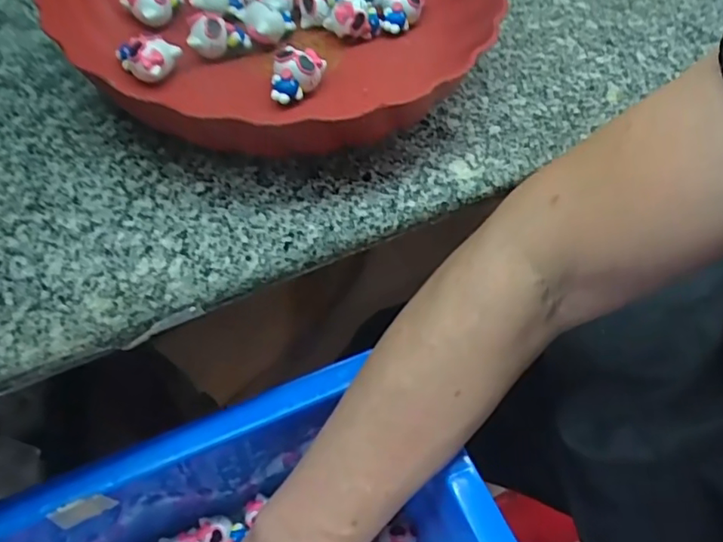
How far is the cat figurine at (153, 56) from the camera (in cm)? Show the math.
Edges: (121, 44), (171, 72)
True size ≈ 3.1 cm
Size in pixels = √((171 - 121)² + (72 - 44)²) = 57 px
Focal length ≈ 580 px
Depth = focal length × true size / size in pixels = 580 × 3.1 / 57 = 31.5 cm
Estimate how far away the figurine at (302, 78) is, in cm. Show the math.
Edges: (288, 45), (288, 105)
True size ≈ 3.3 cm
Size in pixels = 105 - 45 = 60 px
Depth = focal length × true size / size in pixels = 580 × 3.3 / 60 = 31.9 cm
